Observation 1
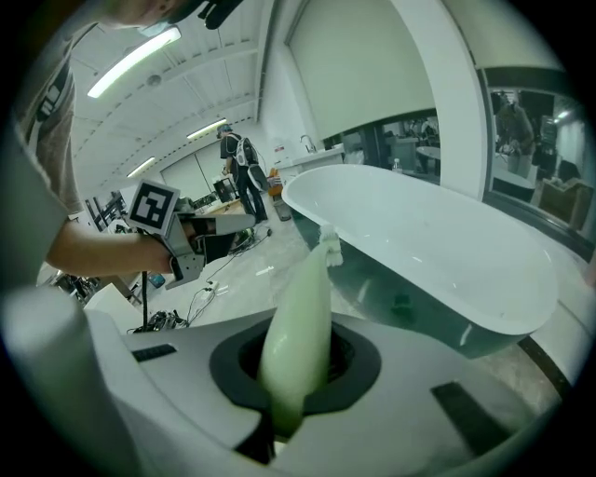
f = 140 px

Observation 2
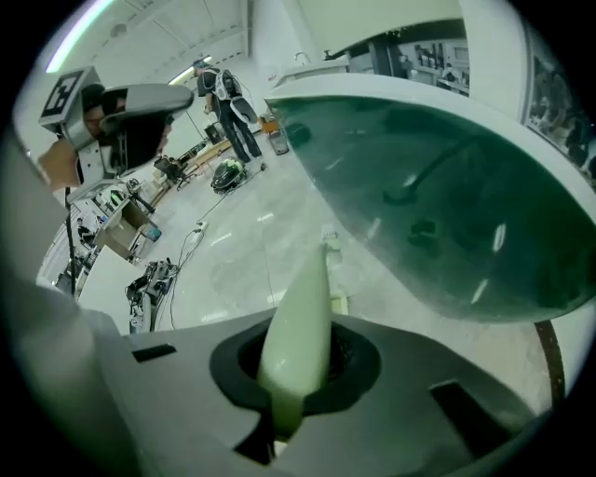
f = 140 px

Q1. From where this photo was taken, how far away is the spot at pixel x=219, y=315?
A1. 0.584 m.

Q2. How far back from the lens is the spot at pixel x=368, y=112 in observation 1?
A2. 0.812 m.

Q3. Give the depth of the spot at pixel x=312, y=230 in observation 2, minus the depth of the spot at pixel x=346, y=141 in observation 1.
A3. -0.654 m.

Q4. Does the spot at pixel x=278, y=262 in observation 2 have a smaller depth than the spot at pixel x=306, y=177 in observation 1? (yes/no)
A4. Yes.

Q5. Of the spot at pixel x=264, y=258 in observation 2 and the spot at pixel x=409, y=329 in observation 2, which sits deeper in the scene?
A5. The spot at pixel x=264, y=258 in observation 2.

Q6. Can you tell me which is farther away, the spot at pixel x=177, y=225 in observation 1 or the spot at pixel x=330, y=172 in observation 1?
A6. The spot at pixel x=330, y=172 in observation 1.

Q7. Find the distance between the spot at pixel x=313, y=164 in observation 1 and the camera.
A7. 1.091 m.

